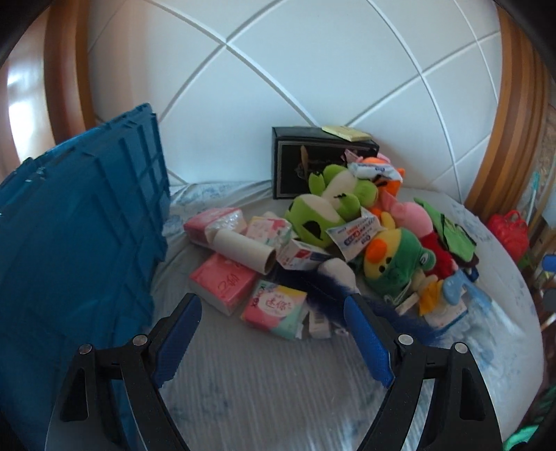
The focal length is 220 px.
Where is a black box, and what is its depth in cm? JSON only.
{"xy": [320, 160], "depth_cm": 51.4}
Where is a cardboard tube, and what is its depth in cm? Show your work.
Position in the image: (245, 250)
Edge pixels: (236, 262), (247, 237)
Apparent size = sqrt((247 - 236)^2 + (262 - 237)^2) = 27 px
Real size: about 4.4 cm
Depth = focal length * real size / apparent size = 220 * 4.4 / 27 = 35.9 cm
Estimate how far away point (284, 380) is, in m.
0.27
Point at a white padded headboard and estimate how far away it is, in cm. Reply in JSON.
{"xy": [313, 69], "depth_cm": 45.4}
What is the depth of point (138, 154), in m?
0.24
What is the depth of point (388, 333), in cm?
7.5
